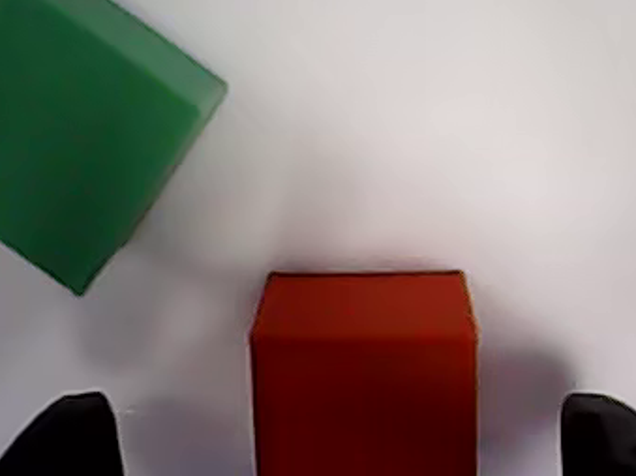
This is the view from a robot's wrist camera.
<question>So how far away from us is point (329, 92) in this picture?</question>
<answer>10.4 cm.</answer>
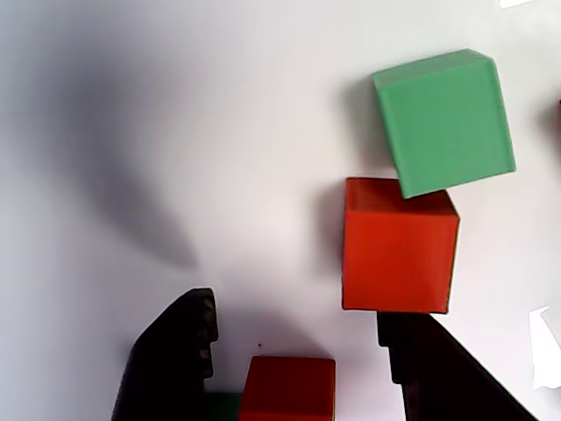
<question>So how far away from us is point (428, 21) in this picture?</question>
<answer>8.5 cm.</answer>
